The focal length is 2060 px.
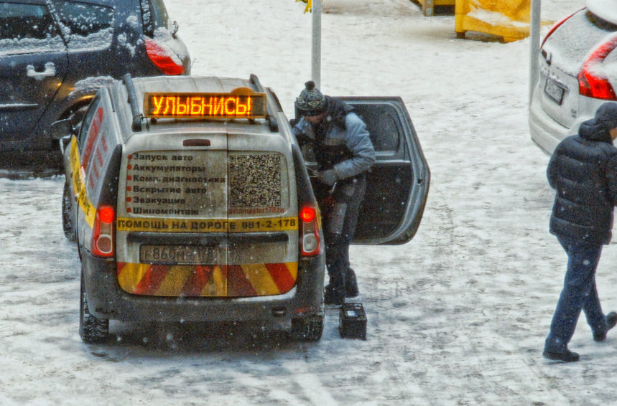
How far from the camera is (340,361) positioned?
12.8 m

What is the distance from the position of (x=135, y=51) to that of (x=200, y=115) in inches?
339

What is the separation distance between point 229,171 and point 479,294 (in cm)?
358

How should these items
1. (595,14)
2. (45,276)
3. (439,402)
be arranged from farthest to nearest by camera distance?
(595,14)
(45,276)
(439,402)

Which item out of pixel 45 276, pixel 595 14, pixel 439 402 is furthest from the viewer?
pixel 595 14

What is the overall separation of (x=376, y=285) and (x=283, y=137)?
3.45 metres

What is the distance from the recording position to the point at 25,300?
14.8m

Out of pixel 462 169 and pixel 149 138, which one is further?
pixel 462 169

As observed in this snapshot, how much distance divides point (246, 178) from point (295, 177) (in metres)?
0.34

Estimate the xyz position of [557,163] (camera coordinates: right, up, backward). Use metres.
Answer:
(1.53, 0.24, -12.67)

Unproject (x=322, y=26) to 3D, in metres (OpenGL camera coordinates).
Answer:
(0.26, 3.16, -36.98)

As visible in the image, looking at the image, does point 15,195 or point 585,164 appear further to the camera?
point 15,195

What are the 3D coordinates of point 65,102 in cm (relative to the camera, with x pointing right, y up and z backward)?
(-246, 102, -2093)

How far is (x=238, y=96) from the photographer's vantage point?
12658mm

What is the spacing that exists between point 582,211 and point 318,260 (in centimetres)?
165

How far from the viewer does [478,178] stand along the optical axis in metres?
21.1

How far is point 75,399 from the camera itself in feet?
37.3

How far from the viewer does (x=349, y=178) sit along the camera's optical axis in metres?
14.3

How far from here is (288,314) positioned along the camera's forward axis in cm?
1269

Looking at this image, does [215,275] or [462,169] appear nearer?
[215,275]

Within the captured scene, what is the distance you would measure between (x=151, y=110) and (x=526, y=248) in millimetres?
5638

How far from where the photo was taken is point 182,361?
42.0 ft

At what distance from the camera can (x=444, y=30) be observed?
1467 inches
